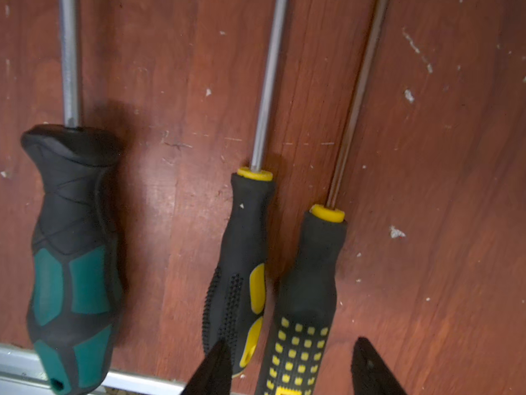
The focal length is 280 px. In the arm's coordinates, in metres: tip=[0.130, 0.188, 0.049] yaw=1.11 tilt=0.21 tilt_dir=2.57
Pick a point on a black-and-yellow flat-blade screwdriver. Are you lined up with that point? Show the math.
Black-and-yellow flat-blade screwdriver: at (306, 298)
Where the gripper would land: (297, 319)
Gap right in the image ≈ 0.004 m
Gap up in the image ≈ 0.008 m
Image right, in the arm's axes = (cos(yaw), sin(yaw)) = (cos(1.11), sin(1.11)) = (0.445, 0.896)
Image up, in the arm's axes = (-sin(yaw), cos(yaw)) = (-0.896, 0.445)
Move = gap right · image right + gap up · image up = 0.004 · (0.445, 0.896) + 0.008 · (-0.896, 0.445) = (-0.005, 0.007) m
New position = tip + move = (0.130, 0.188) + (-0.005, 0.007) = (0.125, 0.195) m
Length of the move = √((-0.005)² + 0.007²) = 0.009 m
Lined up (within 0.02 m)? 0.009 < 0.02, so yes
